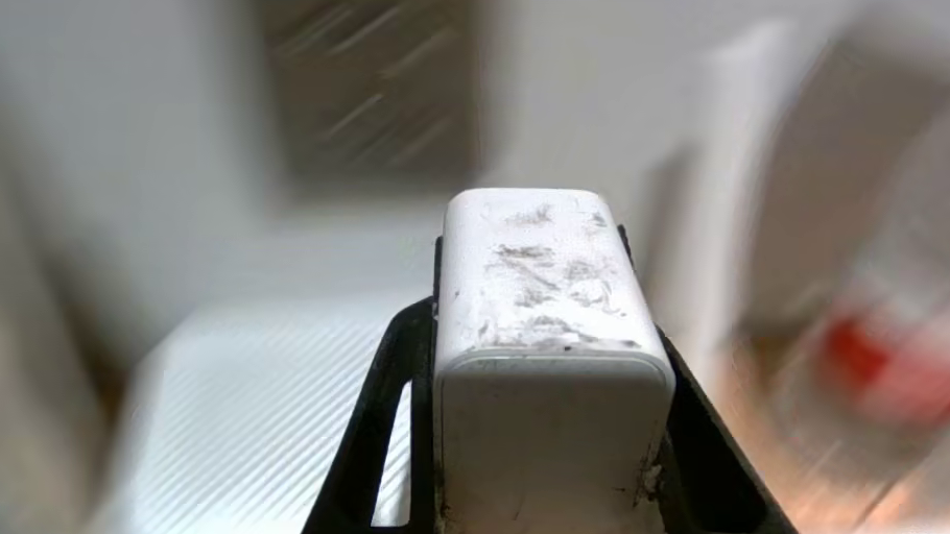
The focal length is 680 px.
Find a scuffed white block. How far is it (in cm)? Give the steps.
Pixel: (548, 409)
Endpoints: (434, 413), (668, 413)
Span in the image = 668 - 434 = 234 px
Physical span ≈ 3.3 cm
Depth = focal length · physical span / span in the image = 680 · 3.3 / 234 = 9.6 cm
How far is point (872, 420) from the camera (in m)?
0.246
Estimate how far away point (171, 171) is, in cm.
26.1
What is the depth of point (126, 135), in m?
0.249
